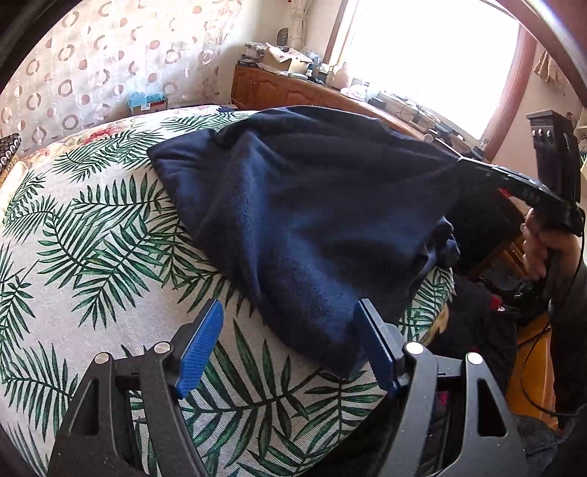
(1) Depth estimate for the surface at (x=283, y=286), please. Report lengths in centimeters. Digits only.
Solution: 14
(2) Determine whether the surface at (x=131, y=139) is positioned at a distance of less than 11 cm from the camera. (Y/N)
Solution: N
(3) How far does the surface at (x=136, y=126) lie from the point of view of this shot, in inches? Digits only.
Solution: 32
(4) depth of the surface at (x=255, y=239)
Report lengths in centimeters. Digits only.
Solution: 15
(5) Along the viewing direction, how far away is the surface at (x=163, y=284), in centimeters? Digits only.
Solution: 14
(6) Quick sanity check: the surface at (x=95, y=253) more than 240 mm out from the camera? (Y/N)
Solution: N
